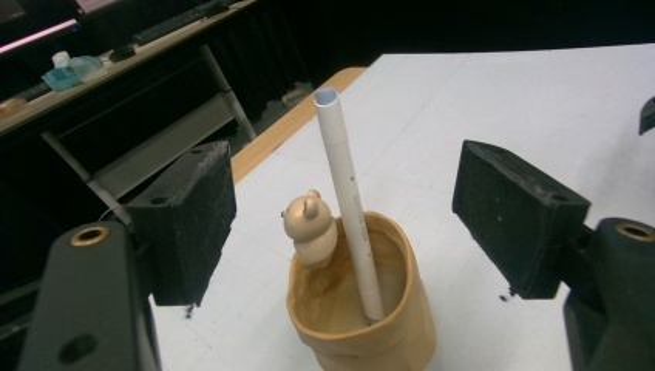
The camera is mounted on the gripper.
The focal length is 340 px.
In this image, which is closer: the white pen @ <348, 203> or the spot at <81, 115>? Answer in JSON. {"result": "white pen @ <348, 203>"}
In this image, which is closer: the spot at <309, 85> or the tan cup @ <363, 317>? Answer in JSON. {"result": "tan cup @ <363, 317>"}
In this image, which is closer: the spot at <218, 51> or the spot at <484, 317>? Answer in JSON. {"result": "spot at <484, 317>"}
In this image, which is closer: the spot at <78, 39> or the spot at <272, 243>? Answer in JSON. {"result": "spot at <272, 243>"}
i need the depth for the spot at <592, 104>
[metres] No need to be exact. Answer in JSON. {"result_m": 0.32}
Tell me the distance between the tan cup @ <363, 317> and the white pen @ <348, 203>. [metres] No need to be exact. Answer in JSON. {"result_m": 0.09}
